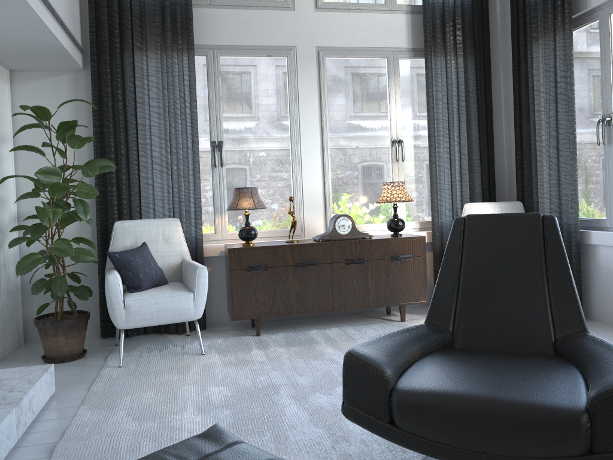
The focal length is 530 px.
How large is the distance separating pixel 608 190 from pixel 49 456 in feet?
11.3

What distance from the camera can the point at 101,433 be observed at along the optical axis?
213 cm

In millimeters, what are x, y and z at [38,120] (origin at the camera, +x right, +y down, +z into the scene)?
(-1563, -513, 3096)

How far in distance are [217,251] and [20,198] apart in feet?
4.37

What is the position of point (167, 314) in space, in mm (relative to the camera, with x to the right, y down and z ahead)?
(-813, 619, 3114)

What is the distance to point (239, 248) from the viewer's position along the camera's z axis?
11.5 ft

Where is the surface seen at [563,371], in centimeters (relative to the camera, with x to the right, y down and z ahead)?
(76, 48, 157)

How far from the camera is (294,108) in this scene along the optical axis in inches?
160

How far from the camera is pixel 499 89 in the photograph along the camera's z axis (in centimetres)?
443

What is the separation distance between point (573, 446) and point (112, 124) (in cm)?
332

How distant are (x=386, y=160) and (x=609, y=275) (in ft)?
5.76

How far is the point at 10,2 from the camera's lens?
2478 millimetres

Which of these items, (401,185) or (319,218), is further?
(319,218)

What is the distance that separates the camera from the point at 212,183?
3950 millimetres

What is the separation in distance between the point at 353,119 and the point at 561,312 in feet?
8.72

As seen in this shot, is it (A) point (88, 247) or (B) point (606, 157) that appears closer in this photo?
(B) point (606, 157)

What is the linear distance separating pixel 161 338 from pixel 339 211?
5.30 feet

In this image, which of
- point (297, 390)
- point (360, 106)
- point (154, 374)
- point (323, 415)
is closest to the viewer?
point (323, 415)

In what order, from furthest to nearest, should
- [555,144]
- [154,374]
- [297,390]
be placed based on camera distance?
[555,144] > [154,374] > [297,390]

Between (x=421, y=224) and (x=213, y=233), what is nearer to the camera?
(x=213, y=233)

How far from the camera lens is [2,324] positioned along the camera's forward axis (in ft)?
10.8

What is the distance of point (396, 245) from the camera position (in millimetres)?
3731

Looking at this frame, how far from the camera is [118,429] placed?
7.09 feet
